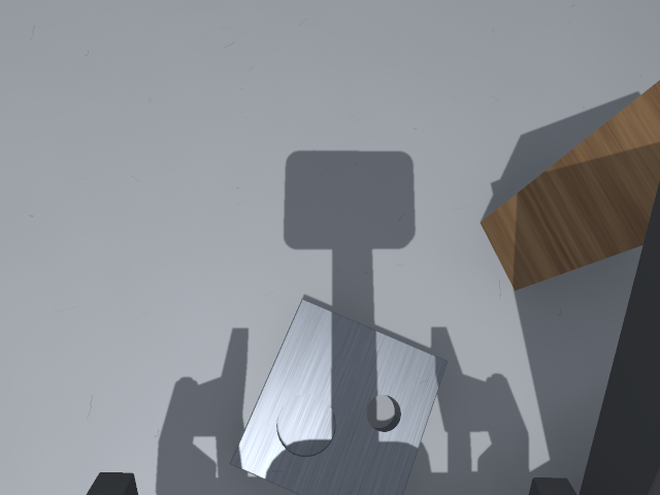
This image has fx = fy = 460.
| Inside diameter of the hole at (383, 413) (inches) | 0.6 |
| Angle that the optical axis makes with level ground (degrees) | 75 |
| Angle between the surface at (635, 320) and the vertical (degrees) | 0 |
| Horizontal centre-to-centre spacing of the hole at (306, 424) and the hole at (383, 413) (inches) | 1.3 |
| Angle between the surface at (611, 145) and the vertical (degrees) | 0 |
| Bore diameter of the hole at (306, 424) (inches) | 1.0 |
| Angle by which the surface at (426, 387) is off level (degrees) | 0 |
